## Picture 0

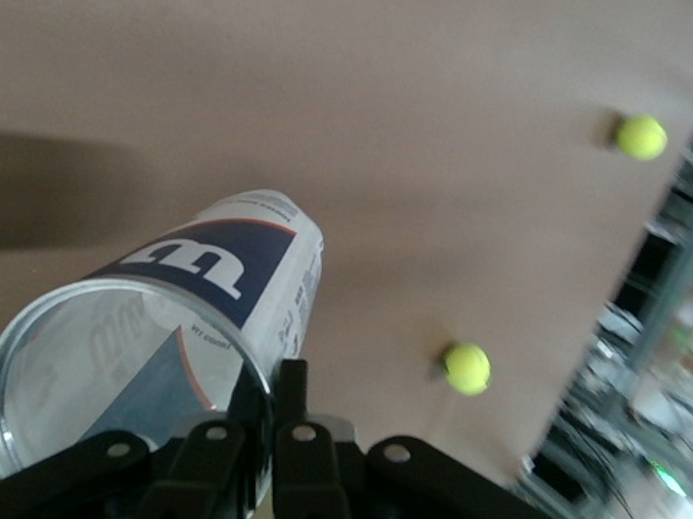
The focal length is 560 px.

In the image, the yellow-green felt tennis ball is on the right.
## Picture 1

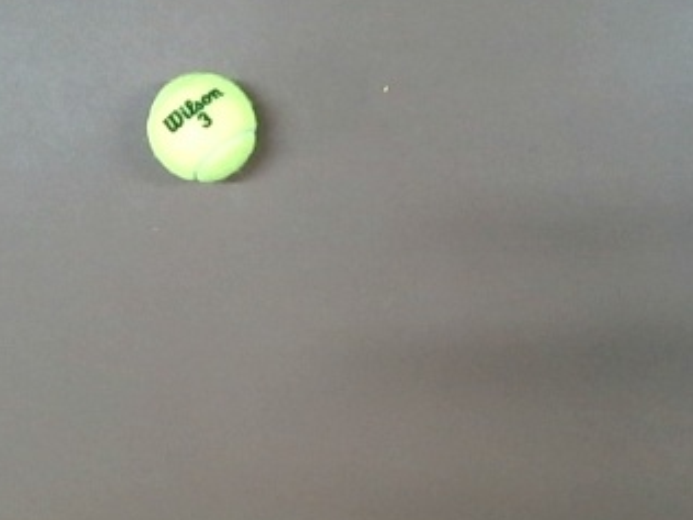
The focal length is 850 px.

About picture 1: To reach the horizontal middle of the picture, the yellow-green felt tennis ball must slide right.
